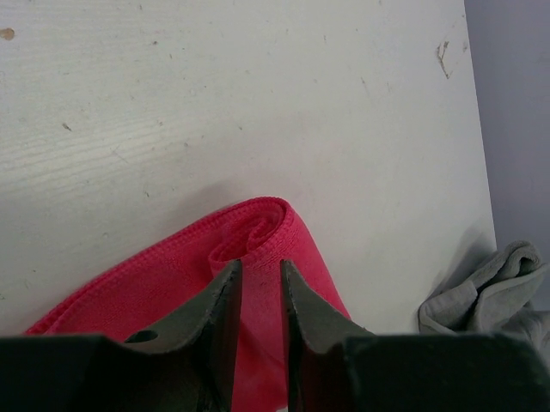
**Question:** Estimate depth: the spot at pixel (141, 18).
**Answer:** 19.6 centimetres

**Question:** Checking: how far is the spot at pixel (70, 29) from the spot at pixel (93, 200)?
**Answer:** 9.1 centimetres

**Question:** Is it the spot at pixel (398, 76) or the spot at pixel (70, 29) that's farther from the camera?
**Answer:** the spot at pixel (398, 76)

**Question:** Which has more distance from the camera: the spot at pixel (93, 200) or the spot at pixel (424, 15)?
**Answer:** the spot at pixel (424, 15)

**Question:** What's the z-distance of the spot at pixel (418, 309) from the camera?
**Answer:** 39.5 centimetres

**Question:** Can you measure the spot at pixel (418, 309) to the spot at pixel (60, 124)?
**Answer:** 39.1 centimetres

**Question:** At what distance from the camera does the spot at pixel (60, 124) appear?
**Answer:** 17.2 centimetres

